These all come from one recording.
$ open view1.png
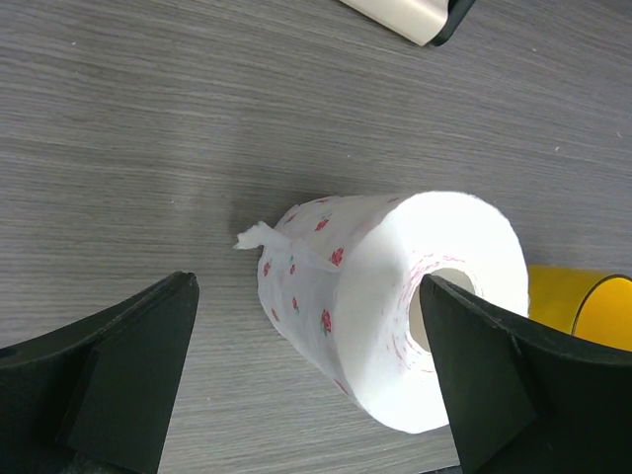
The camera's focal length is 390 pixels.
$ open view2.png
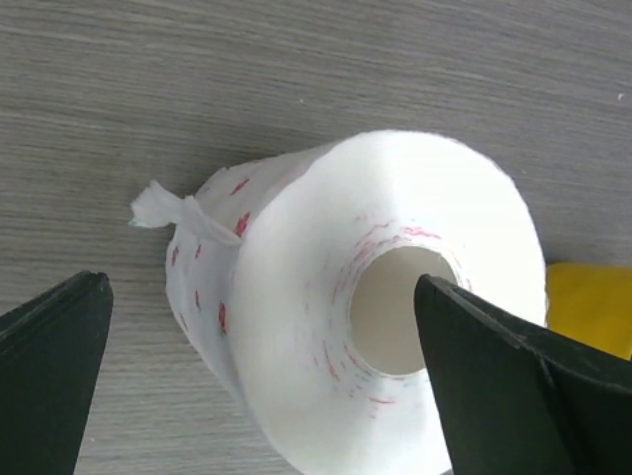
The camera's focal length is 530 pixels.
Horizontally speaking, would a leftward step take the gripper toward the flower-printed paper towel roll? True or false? False
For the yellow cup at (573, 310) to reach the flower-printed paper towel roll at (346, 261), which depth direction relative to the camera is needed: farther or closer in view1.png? Closer
